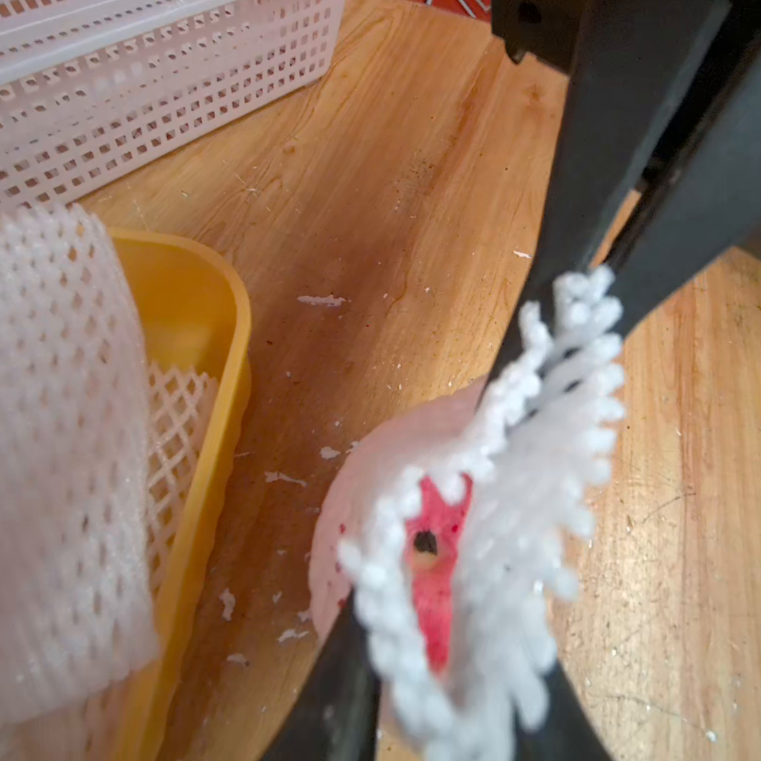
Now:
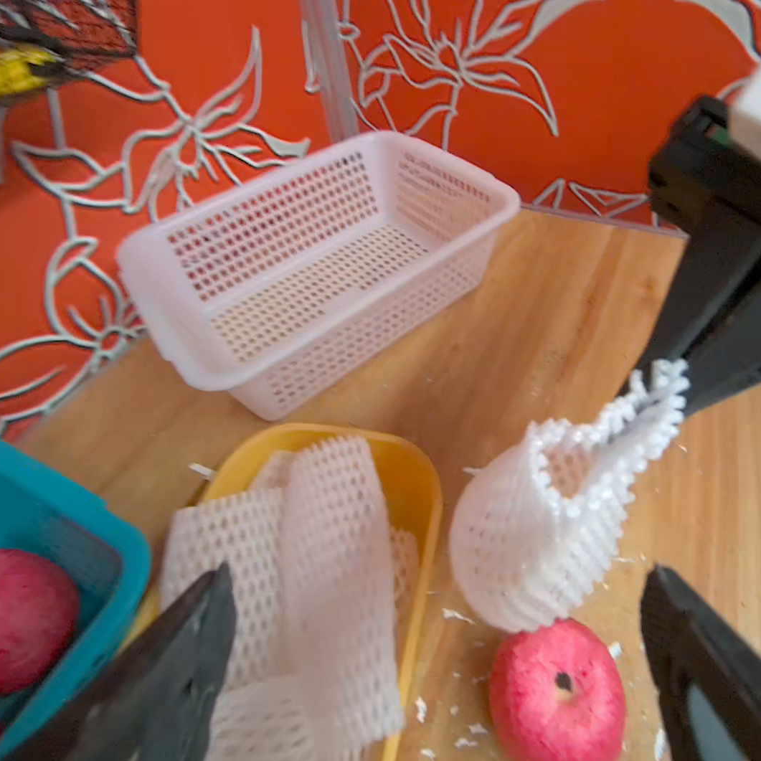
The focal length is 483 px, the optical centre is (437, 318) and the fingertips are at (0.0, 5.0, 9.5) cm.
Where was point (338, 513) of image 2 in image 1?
[28, 331]
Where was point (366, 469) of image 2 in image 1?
[95, 263]
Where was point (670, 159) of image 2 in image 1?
out of view
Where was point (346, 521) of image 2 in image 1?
[44, 341]
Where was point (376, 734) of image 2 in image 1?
[94, 680]
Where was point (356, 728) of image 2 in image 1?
[54, 678]
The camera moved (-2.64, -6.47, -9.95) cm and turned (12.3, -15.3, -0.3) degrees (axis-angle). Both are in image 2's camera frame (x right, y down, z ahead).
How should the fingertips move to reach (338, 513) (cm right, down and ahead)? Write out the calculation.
In image 1: (28, 331)
Lens distortion: small
Without the rotation = (28, 331) rotated by (-12.3, 15.3, 0.3) degrees = (205, 425)
Shift in x = 205 - 338 = -133 px
Pixels from centre = 205 - 437 = -232 px
Depth = (focal length · move right - pixels from centre · move ahead) / shift = (483 · (-2.64) - (-232) · (-9.95)) / (-133) = (-1275.12 - 2308.4) / (-133) = -3583.52 / (-133) = 26.9 cm
Right of the camera ≈ -5.5 cm
Down from the camera ≈ 10.2 cm
Offset = (right, down, depth) - fingertips = (-5.5, 10.2, 26.9) - (0.0, 5.0, 9.5) = (-5.5, 5.2, 17.4) cm
Between the fingers? no
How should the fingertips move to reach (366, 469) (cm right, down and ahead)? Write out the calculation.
In image 1: (95, 263)
Lens distortion: small
Without the rotation = (95, 263) rotated by (-12.3, 15.3, 0.3) degrees = (262, 367)
Shift in x = 262 - 366 = -104 px
Pixels from centre = 262 - 437 = -175 px
Depth = (focal length · move right - pixels from centre · move ahead) / shift = (483 · (-2.64) - (-175) · (-9.95)) / (-104) = (-1275.12 - 1741.25) / (-104) = -3016.37 / (-104) = 29.0 cm
Right of the camera ≈ -4.3 cm
Down from the camera ≈ 8.5 cm
Offset = (right, down, depth) - fingertips = (-4.3, 8.5, 29.0) - (0.0, 5.0, 9.5) = (-4.3, 3.5, 19.5) cm
Between the fingers? no
